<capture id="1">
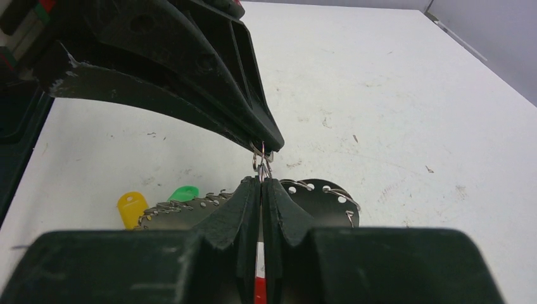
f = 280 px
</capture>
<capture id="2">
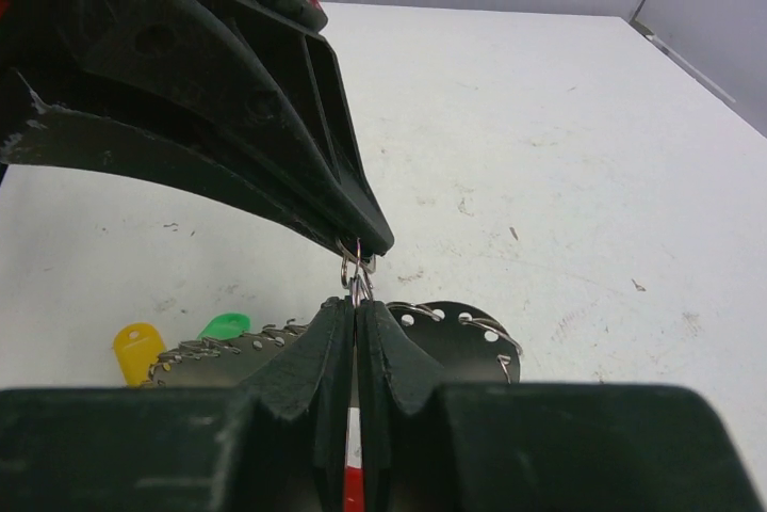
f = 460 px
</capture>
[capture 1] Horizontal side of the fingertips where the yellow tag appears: left
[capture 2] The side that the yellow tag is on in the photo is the left.
